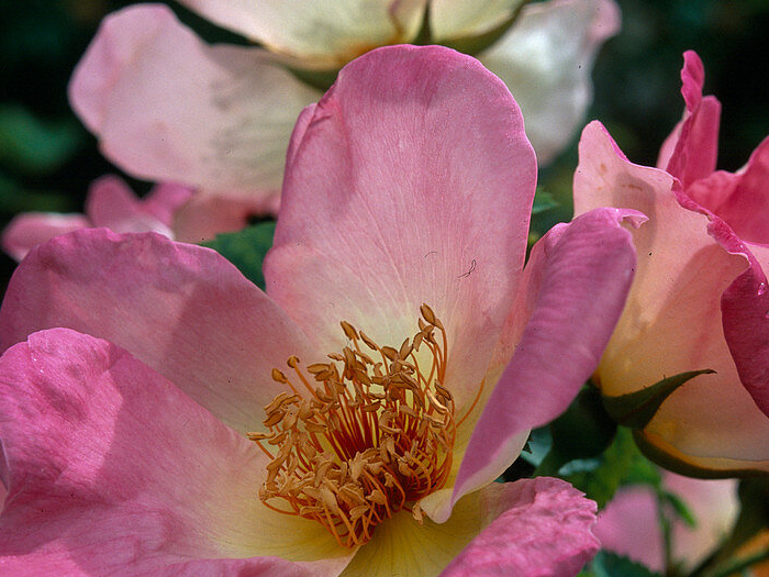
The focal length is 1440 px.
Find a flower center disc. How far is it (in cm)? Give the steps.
Pixel: (361, 433)
Opposite edges: (291, 512), (446, 333)
Apparent size = sqrt((446 - 291)**2 + (512 - 333)**2) = 237 px
True size ~ 3.0 cm
Depth = focal length * true size / apparent size = 1440 * 3.0 / 237 = 18.2 cm
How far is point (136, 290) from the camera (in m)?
0.171
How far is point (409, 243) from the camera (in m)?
0.175
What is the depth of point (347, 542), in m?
0.178
